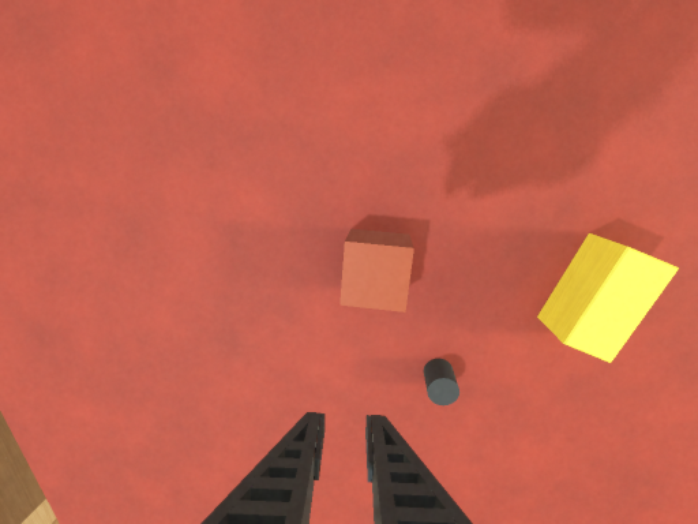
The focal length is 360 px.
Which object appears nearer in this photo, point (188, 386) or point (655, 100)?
point (655, 100)

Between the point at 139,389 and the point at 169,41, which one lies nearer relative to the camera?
the point at 169,41

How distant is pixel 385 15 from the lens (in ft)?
0.851

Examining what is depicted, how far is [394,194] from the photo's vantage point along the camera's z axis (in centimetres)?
29.4

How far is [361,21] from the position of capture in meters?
0.262

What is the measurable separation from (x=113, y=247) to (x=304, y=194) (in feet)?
0.620

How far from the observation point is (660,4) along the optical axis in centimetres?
24.2

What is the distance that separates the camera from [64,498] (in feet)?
1.405

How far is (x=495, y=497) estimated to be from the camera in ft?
1.206

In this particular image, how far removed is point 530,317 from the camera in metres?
0.311

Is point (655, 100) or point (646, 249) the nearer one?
point (655, 100)

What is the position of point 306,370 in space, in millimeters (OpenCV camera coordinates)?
(-42, 106, 348)

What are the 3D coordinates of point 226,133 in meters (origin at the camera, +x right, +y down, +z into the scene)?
(-0.100, -0.106, 0.293)

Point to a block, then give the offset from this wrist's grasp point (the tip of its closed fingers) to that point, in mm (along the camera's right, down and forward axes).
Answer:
[376, 270], offset (22, -44, 148)

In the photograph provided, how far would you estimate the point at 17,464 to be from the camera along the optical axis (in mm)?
1215

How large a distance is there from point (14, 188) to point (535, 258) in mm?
466

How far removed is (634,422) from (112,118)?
0.536 m

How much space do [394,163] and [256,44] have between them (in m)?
0.139

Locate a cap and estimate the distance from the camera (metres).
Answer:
(441,382), 0.301 metres
